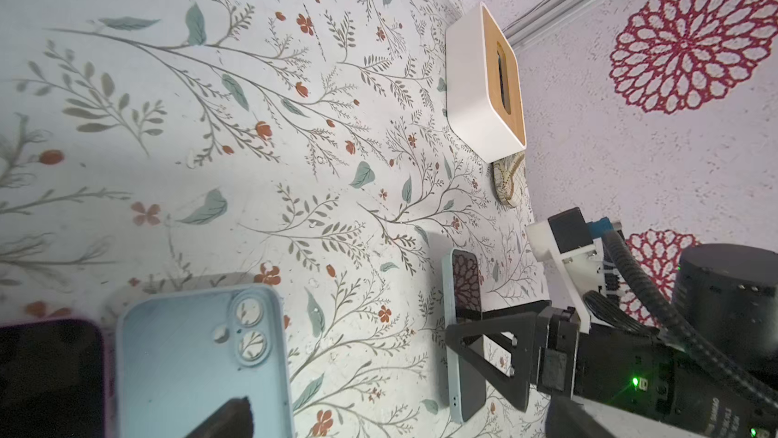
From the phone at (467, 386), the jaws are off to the left as seen in the photo.
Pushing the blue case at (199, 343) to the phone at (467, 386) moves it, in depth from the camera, farther
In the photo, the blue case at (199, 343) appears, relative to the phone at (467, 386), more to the left.
